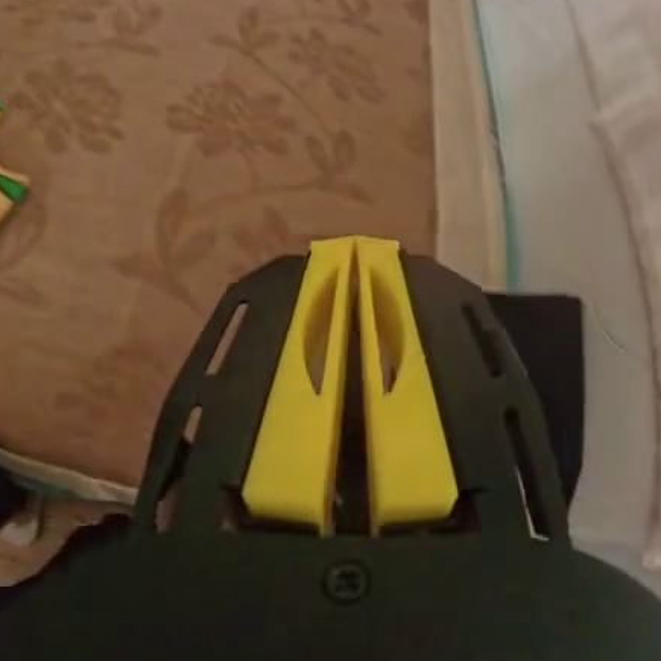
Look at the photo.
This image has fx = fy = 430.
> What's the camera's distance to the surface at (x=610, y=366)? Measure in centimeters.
56.4
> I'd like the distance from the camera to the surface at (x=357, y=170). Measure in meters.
0.709
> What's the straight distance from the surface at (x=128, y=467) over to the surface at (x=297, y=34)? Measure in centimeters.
84.4
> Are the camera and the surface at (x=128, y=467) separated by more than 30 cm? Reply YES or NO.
YES.
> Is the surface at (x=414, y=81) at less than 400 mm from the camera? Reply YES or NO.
NO.
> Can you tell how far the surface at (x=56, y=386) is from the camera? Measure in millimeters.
475
